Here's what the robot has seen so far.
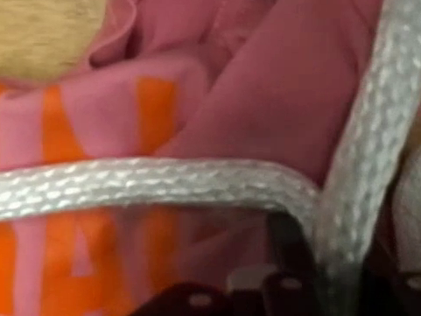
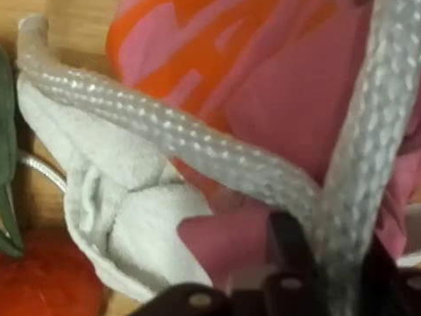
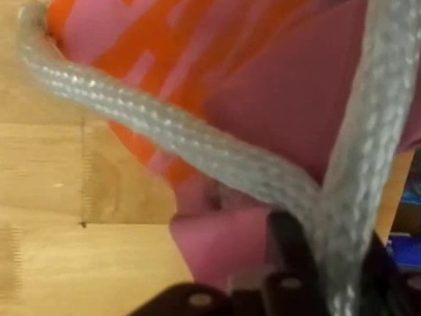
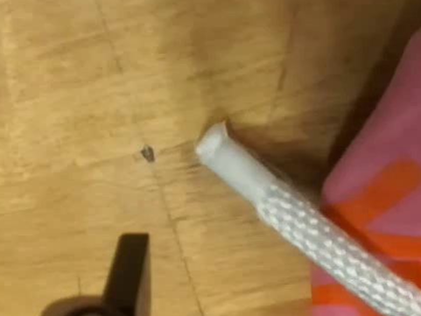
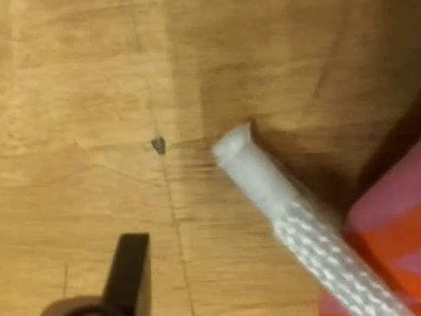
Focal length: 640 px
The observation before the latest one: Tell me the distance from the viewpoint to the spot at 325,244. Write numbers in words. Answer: twenty-two centimetres
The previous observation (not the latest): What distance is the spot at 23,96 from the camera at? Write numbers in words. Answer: twenty-three centimetres
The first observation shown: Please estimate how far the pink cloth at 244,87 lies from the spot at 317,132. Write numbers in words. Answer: two centimetres
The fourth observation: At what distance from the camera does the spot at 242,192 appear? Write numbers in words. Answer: twenty-two centimetres
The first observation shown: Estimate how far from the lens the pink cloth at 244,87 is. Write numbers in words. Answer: sixteen centimetres
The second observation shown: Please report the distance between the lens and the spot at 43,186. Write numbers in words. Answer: forty centimetres
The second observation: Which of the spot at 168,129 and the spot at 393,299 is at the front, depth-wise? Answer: the spot at 393,299
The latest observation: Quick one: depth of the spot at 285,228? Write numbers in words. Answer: nineteen centimetres
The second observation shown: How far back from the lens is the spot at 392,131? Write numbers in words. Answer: fifteen centimetres
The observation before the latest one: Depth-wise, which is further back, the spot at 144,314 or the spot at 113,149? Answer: the spot at 113,149
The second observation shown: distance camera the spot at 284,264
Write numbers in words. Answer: fourteen centimetres
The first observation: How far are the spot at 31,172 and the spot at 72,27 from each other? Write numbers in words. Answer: six centimetres
